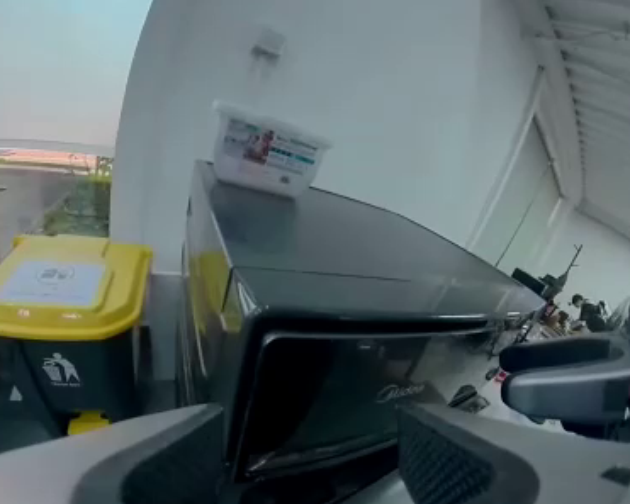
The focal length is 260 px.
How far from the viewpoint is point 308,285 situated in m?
0.138

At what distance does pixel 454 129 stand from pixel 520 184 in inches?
70.61

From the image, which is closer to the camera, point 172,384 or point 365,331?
point 365,331

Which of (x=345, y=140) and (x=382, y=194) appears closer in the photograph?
(x=345, y=140)

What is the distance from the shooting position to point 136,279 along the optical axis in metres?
0.527

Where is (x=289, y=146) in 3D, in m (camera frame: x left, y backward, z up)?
(0.032, -0.316, 0.134)

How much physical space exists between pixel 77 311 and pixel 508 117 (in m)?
2.393

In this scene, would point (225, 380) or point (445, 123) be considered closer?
point (225, 380)

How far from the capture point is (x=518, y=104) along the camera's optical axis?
150.7 cm

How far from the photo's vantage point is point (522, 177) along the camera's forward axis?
2280 mm

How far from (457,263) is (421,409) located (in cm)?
32.4

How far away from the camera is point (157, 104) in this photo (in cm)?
60.2

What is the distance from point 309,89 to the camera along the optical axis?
0.812m

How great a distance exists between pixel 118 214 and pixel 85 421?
63.4 centimetres

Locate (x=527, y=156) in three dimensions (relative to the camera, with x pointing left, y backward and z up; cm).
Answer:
(-216.1, -215.6, 102.5)

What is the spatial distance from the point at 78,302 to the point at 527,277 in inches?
134.23

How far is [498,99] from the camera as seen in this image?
1340 mm

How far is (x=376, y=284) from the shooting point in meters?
0.166

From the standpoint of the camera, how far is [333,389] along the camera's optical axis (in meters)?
0.124

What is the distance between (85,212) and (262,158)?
0.983m

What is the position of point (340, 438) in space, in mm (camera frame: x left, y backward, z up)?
(-18, -146, -126)

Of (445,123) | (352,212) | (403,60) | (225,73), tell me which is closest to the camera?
(352,212)

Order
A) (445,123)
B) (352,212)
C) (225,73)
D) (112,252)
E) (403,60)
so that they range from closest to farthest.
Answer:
(352,212) < (112,252) < (225,73) < (403,60) < (445,123)
